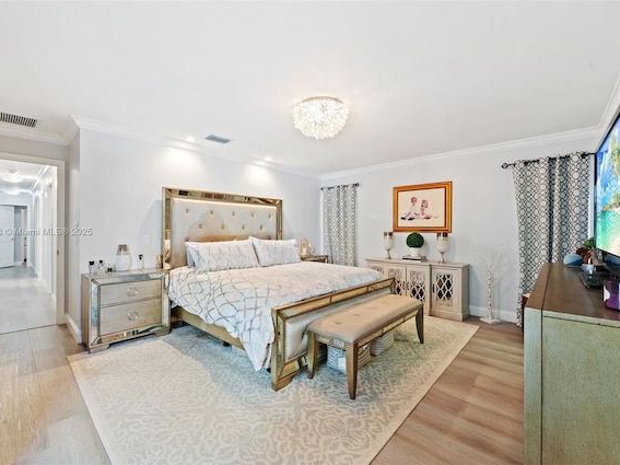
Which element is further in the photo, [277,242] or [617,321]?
[277,242]

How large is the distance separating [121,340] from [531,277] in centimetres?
502

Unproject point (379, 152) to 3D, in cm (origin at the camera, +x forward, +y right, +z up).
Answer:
(459, 106, 122)

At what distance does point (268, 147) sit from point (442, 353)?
3.35m

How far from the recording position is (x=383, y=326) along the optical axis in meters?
2.59

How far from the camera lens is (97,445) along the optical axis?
1.74 m

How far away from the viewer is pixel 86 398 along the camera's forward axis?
220 centimetres

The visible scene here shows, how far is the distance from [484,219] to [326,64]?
3.45 meters

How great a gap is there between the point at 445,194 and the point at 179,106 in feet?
12.8

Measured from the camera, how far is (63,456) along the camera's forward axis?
1.65m

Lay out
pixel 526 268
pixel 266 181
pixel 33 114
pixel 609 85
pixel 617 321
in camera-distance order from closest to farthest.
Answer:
pixel 617 321
pixel 609 85
pixel 33 114
pixel 526 268
pixel 266 181

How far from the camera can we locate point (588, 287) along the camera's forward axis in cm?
167

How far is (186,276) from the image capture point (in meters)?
3.45

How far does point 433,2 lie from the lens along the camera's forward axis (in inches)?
63.1

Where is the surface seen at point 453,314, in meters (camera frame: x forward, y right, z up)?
(4.28, 2.01, -1.16)

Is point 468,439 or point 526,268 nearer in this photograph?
point 468,439

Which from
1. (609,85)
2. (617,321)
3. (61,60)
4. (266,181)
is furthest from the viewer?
(266,181)

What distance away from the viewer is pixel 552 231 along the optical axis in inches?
149

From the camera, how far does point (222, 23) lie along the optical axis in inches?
68.3

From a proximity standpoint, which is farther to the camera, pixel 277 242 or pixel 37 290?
pixel 37 290

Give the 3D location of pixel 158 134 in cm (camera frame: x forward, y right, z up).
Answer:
(369, -191, 123)

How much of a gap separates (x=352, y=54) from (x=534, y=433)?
7.38 feet

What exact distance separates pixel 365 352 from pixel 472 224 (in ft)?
9.49
